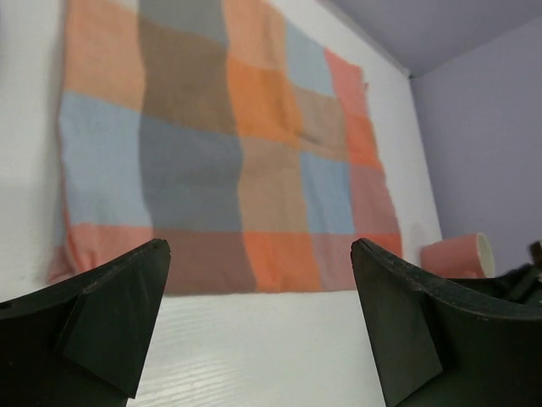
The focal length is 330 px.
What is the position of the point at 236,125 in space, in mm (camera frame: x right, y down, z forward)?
(-38, -86, 347)

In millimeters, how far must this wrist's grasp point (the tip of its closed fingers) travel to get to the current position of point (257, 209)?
193

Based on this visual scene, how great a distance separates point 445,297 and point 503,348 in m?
0.027

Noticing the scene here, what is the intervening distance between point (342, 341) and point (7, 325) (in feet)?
1.269

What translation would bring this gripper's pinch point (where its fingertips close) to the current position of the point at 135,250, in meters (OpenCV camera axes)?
(-0.047, 0.000, -0.023)

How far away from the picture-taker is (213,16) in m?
0.367

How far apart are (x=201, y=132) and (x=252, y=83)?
4.47 inches

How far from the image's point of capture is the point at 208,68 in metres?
0.341

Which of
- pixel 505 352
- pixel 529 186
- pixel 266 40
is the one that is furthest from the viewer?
pixel 529 186

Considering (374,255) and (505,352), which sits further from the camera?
(374,255)

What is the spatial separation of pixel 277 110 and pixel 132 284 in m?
0.326

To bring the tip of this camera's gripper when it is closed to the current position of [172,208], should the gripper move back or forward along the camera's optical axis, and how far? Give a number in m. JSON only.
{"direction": "forward", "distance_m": 0.125}

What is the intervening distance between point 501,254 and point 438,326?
764mm

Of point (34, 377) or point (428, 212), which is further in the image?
point (428, 212)

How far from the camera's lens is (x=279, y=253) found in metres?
0.353

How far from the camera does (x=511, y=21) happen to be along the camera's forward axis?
695 millimetres

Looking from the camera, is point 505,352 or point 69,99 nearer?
point 505,352

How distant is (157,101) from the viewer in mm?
289

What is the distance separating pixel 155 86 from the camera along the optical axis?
0.291 meters

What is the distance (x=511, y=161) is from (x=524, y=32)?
27.7 centimetres

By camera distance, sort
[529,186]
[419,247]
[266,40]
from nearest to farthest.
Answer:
[266,40] → [419,247] → [529,186]

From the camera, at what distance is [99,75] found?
25.8cm

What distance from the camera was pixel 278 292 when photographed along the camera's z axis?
1.121 feet

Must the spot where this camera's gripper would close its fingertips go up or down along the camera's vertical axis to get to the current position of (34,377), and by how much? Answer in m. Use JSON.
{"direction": "down", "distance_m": 0.019}

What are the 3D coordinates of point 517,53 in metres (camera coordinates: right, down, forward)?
(0.525, -0.333, 0.707)

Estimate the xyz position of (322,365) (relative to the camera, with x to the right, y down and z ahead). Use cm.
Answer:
(5.4, 17.3, 36.2)

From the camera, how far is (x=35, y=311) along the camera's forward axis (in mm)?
71
